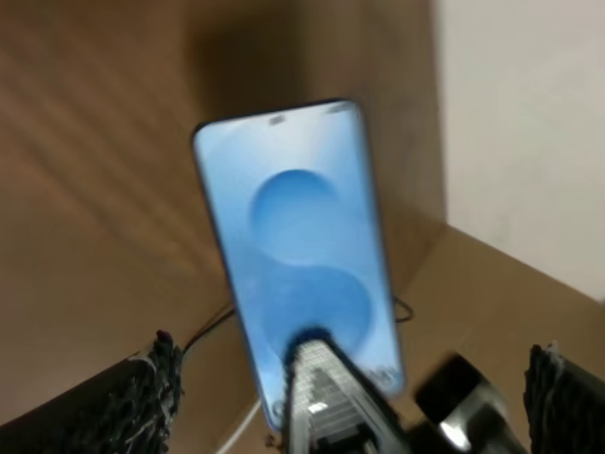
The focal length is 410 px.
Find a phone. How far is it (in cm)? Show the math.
Location: (281, 159)
Edge pixels: (228, 279), (383, 248)
Apparent size = √((383 − 228)² + (279 − 248)²) = 158 px
Physical size ≈ 7.6 cm
Distance from the camera = focal length × physical size / apparent size = 410 × 7.6 / 158 = 19.7 cm
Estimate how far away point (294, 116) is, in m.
0.179
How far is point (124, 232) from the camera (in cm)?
24.4
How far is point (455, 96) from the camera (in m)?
0.543
